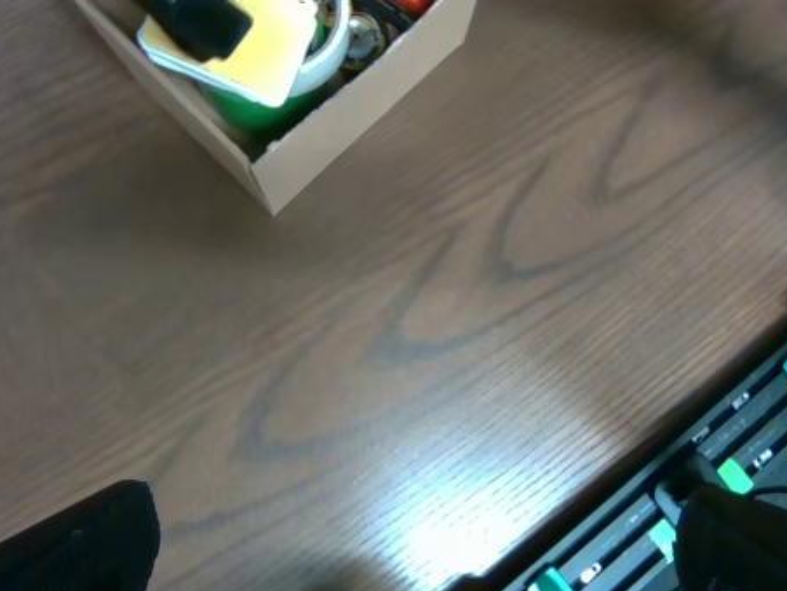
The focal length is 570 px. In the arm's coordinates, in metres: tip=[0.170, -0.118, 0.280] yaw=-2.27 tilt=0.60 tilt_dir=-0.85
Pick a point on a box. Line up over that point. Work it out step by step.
Box: at (275, 168)
Spot straight below the gripper: (368, 421)
Offset right in the image ≈ -0.058 m
Offset up in the image ≈ 0.148 m
Image right, in the arm's axes = (cos(yaw), sin(yaw)) = (cos(-2.27), sin(-2.27)) = (-0.644, -0.765)
Image up, in the arm's axes = (-sin(yaw), cos(yaw)) = (0.765, -0.644)
Move = offset right · image right + offset up · image up = -0.058 · (-0.644, -0.765) + 0.148 · (0.765, -0.644) = (0.151, -0.051) m
Goal = tip + move = (0.170, -0.118) + (0.151, -0.051) = (0.321, -0.169) m
Length of the move = √(0.151² + (-0.051)²) = 0.159 m
Lined up before moving (within 0.02 m)? 0.159 ≥ 0.02, so no
